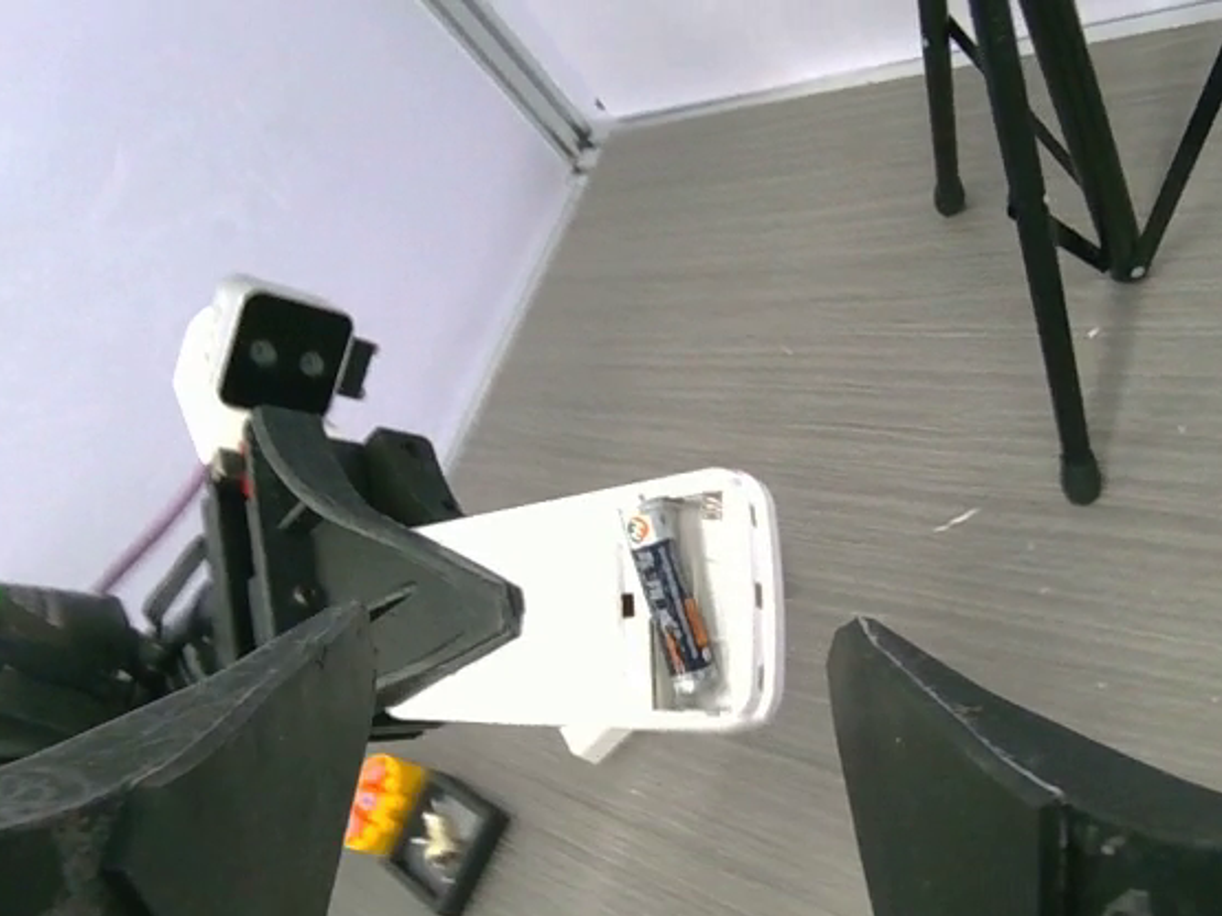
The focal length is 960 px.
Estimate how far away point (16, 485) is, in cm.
62.8
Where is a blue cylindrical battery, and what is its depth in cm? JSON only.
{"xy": [681, 628], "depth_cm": 19.5}
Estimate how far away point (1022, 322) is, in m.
0.533
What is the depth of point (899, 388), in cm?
56.3
